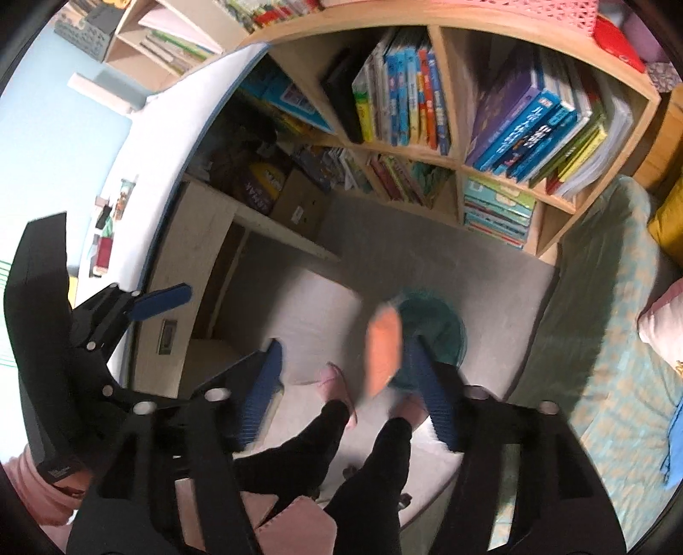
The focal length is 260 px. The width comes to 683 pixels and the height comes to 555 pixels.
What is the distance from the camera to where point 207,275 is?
458 mm

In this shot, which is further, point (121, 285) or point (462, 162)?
point (462, 162)

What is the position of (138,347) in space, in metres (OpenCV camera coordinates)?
(-0.371, 0.126, 0.352)

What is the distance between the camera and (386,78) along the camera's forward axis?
0.355 meters

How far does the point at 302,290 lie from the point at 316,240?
0.209 meters

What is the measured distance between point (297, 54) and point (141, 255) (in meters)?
0.449

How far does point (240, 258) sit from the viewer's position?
1.212m

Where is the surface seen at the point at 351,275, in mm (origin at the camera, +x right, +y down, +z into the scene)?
(28, -8, 980)

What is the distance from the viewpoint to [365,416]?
861 mm

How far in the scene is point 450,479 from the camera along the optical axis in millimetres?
684

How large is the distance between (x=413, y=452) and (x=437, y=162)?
3.020 feet

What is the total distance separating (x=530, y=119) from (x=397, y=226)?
0.684 meters

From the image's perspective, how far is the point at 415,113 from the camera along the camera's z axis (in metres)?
0.437

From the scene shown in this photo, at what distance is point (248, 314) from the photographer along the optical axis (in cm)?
112.9

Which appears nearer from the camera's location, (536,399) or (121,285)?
(121,285)

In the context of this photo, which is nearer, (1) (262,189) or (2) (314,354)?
(1) (262,189)

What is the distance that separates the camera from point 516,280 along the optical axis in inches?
29.18

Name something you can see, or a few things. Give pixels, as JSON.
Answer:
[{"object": "orange bag", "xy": [384, 349]}]
